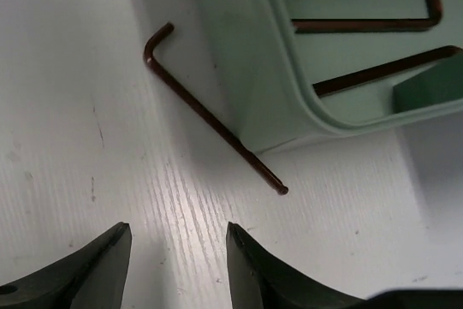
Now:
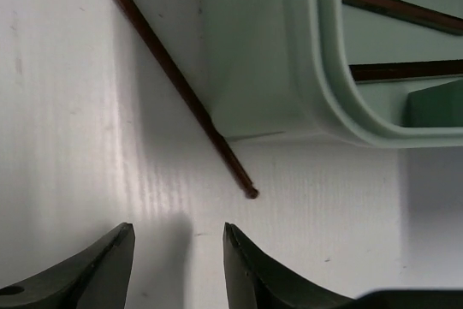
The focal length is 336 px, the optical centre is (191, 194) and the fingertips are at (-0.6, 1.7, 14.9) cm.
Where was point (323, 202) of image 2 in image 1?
[342, 186]
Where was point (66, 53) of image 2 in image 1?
[129, 118]
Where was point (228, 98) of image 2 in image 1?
[250, 124]
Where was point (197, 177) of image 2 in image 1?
[239, 186]
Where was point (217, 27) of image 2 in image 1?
[231, 77]
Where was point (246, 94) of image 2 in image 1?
[262, 119]
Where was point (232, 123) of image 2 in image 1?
[256, 141]
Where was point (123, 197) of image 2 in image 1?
[188, 211]
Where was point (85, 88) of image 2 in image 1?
[146, 139]
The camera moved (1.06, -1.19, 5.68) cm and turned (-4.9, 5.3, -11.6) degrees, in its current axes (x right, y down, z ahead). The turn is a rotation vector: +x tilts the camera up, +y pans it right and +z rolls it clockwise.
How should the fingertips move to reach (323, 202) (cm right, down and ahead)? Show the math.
Match in image 1: (342, 186)
Lens distortion: small
Corrected for the turn = (342, 186) rotated by (4.9, -5.3, 11.6) degrees = (308, 185)
Disparity in y = 185 - 202 = -17 px
Pixels from centre = 185 - 194 = -9 px
Depth = (focal length * move down - pixels from centre * move ahead) / disparity = (336 * (-1.19) - (-9) * 5.68) / (-17) = (-399.84 - (-51.12)) / (-17) = -348.72 / (-17) = 20.5 cm
Right of the camera = (x - centre x) * depth / focal length = (323 - 191) * 20.5 / 336 = 8.1 cm
Down from the camera = (y - centre y) * depth / focal length = (202 - 194) * 20.5 / 336 = 0.5 cm
Offset = (right, down, depth) - fingertips = (8.1, 0.5, 20.5) - (-0.6, 1.7, 14.9) = (8.7, -1.2, 5.6) cm
Would the fingertips close on that exact spot? no
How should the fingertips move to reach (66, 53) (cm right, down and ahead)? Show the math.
Match in image 1: (129, 118)
Lens distortion: small
Corrected for the turn = (129, 118) rotated by (4.9, -5.3, 11.6) degrees = (115, 71)
Disparity in x = 115 - 66 = 49 px
Pixels from centre = 115 - 191 = -76 px
Depth = (focal length * move right - pixels from centre * move ahead) / disparity = (336 * 1.06 - (-76) * 5.68) / 49 = (356.16 - (-431.68)) / 49 = 787.84 / 49 = 16.1 cm
Right of the camera = (x - centre x) * depth / focal length = (66 - 191) * 16.1 / 336 = -6.0 cm
Down from the camera = (y - centre y) * depth / focal length = (53 - 194) * 16.1 / 336 = -6.8 cm
Offset = (right, down, depth) - fingertips = (-6.0, -6.8, 16.1) - (-0.6, 1.7, 14.9) = (-5.4, -8.5, 1.2) cm
Would the fingertips close on that exact spot? no
